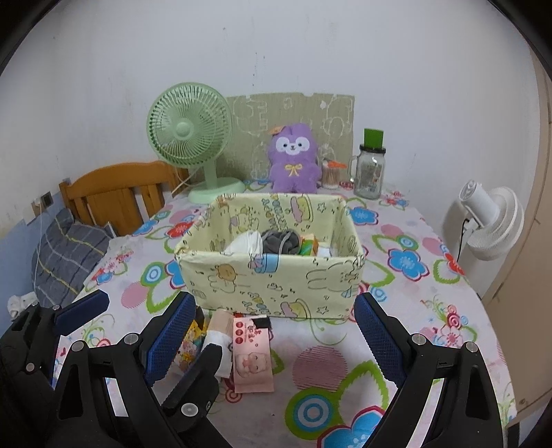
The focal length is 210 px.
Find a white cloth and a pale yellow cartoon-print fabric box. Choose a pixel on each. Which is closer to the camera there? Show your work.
White cloth: pixel (245, 243), depth ≈ 26.7 cm
Pale yellow cartoon-print fabric box: pixel (272, 279), depth ≈ 20.4 cm
Compare the depths: 20.4 < 26.7
Closer to the camera: pale yellow cartoon-print fabric box
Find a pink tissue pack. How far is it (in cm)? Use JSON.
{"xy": [251, 355], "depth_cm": 19.5}
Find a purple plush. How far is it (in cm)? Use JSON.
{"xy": [293, 158], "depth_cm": 52.3}
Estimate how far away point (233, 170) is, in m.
0.681
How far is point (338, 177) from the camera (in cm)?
57.5
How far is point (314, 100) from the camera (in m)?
0.528
